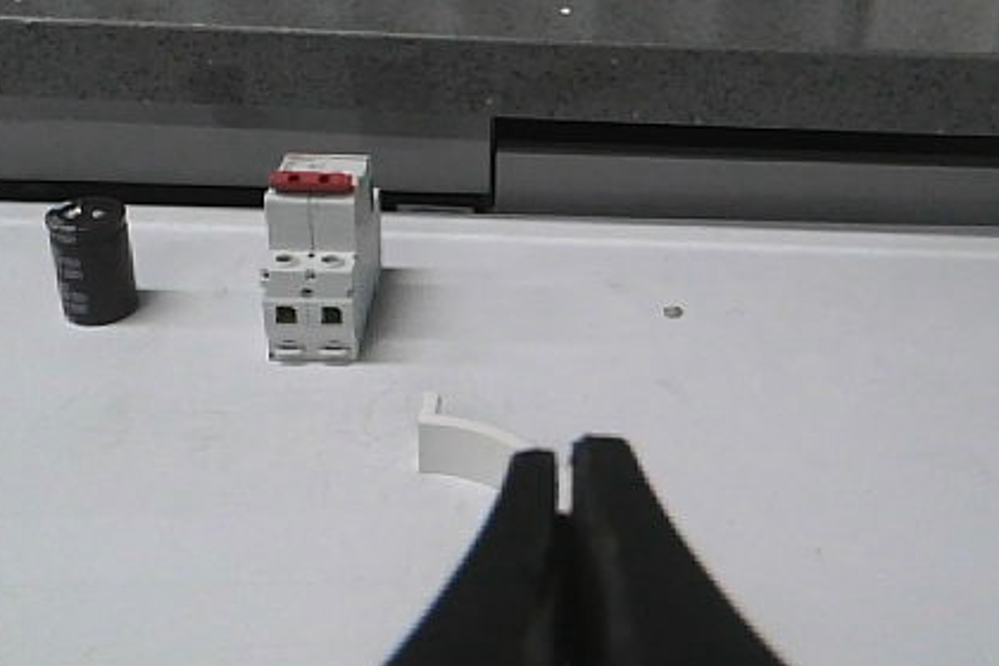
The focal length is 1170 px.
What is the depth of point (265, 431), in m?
0.429
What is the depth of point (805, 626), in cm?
35.2
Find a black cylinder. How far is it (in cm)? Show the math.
Position in the image: (89, 229)
Endpoints: (81, 198), (105, 321)
Span in pixels = √((105 − 81)² + (321 − 198)²) = 125 px
Physical span ≈ 5.2 cm
Distance from the camera = focal length × physical span / span in pixels = 1170 × 5.2 / 125 = 48.7 cm
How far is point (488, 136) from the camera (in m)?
0.576
